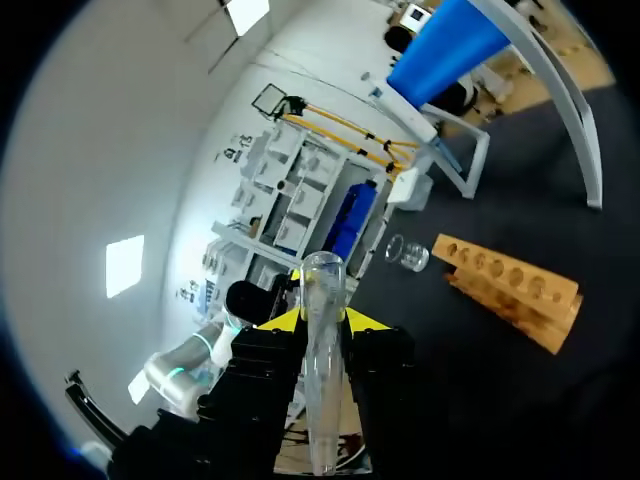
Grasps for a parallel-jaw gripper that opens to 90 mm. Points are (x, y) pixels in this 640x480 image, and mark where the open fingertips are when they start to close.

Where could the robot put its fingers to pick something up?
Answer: [[397, 270], [412, 236]]

